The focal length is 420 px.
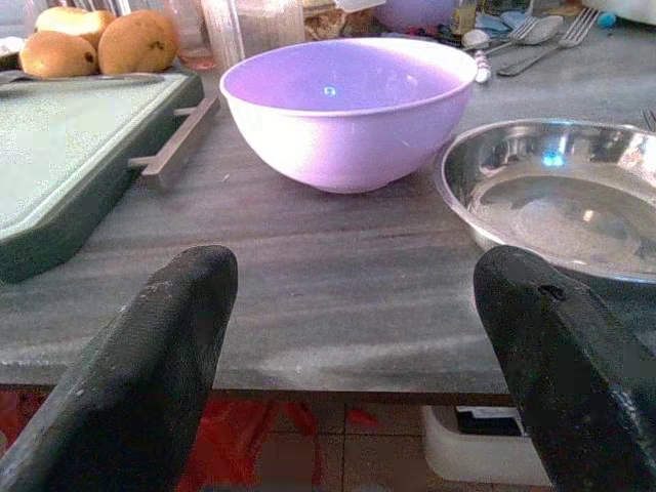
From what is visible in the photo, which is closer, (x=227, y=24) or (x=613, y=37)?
(x=227, y=24)

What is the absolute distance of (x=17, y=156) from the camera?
26.5 cm

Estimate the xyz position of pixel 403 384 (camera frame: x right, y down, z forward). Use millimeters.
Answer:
(26, 51, 149)

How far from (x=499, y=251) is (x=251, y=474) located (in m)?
0.496

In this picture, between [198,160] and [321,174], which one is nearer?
[321,174]

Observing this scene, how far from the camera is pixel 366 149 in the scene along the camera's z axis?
0.189 meters

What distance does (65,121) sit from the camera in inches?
12.37

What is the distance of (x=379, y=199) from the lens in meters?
0.232

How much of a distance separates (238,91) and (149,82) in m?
0.202

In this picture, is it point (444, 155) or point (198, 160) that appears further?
point (198, 160)

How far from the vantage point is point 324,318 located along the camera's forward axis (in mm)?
167

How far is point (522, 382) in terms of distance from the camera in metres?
0.079

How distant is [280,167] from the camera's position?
216 mm

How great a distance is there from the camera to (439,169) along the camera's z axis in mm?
201

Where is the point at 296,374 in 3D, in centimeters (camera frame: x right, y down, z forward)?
(-1.3, 4.8, 15.1)

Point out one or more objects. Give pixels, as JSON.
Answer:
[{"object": "purple bowl", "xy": [343, 108]}]

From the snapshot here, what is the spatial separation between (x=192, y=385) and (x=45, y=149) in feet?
0.898

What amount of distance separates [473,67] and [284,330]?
0.164 meters
